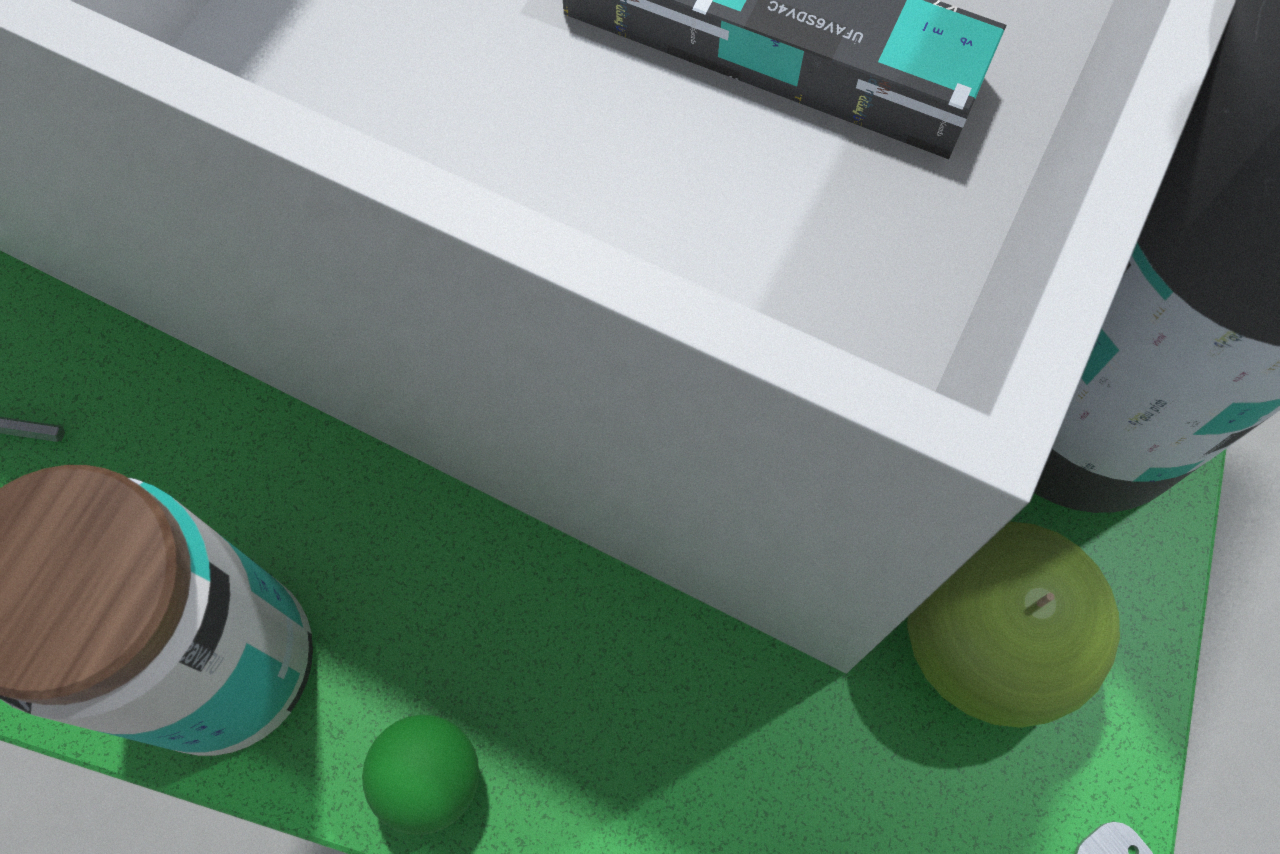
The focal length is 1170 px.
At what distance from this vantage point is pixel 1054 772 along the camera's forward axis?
426mm

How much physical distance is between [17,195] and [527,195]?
19.6 cm

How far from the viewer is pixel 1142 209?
25.6 cm

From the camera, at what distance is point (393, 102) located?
1.719 ft

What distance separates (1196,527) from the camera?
1.503ft

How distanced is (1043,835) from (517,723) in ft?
0.633

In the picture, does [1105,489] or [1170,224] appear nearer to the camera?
[1170,224]

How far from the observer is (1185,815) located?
1100mm

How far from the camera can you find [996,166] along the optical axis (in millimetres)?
512

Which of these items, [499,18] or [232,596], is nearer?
[232,596]

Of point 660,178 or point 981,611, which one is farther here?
point 660,178

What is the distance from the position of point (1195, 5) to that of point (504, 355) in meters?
0.186

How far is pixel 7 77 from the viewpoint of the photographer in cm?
30.2

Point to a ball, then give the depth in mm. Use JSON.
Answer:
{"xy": [420, 774], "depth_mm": 388}

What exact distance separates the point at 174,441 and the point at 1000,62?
1.293 feet

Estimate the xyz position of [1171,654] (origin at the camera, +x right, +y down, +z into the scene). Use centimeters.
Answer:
(20.0, 8.5, 44.1)

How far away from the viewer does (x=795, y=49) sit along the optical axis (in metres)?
0.492

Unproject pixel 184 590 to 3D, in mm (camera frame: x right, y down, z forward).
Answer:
(-124, 45, 320)
